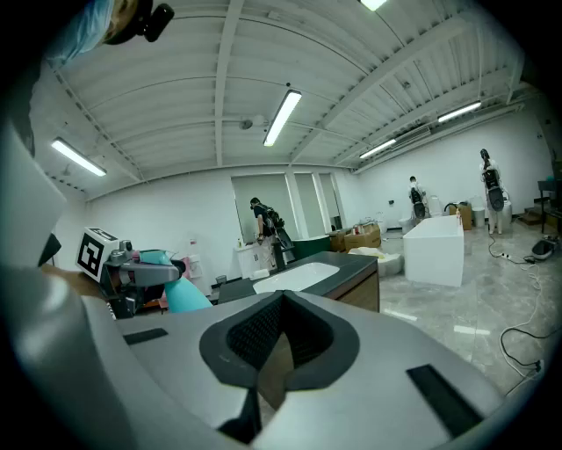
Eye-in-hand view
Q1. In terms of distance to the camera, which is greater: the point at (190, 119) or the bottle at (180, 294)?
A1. The farther one is the point at (190, 119).

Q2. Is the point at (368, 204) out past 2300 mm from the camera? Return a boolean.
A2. True

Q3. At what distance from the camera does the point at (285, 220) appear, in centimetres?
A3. Depth: 370.2 cm.

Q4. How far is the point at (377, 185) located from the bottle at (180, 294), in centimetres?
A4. About 590.0 cm apart.

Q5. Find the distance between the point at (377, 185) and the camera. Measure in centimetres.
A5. Depth: 437.9 cm.

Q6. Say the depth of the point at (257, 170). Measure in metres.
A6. Roughly 3.388 m.

